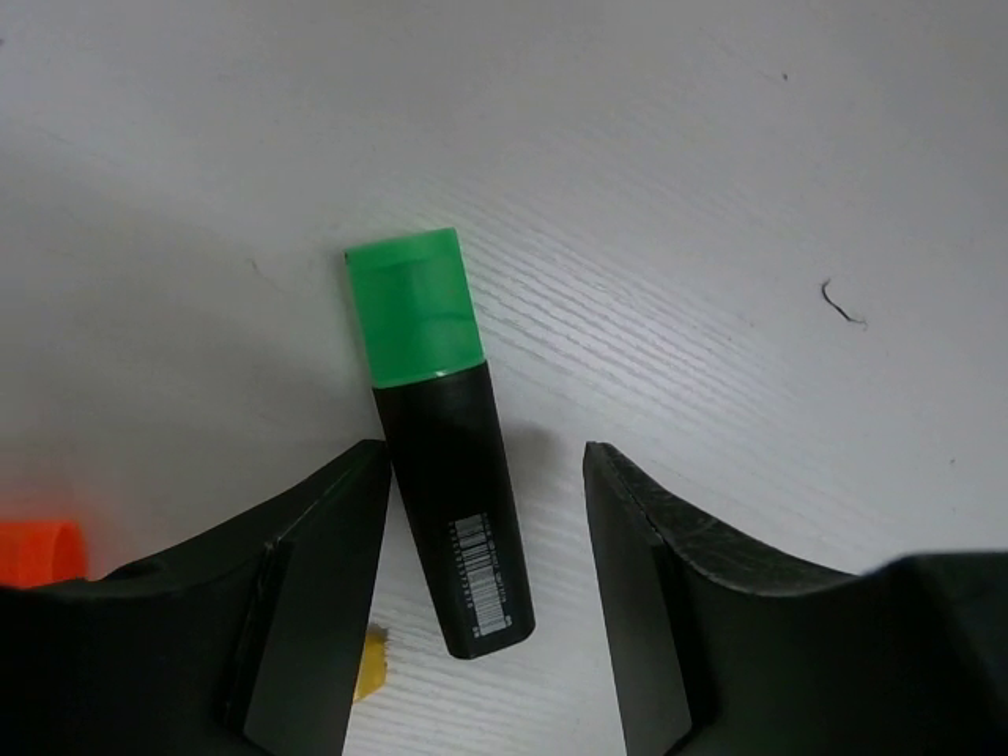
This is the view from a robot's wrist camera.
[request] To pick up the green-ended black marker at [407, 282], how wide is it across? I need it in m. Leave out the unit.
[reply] 0.025
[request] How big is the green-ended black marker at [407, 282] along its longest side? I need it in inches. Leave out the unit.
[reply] 4.0
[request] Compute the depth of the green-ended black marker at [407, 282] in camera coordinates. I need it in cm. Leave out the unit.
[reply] 13.4
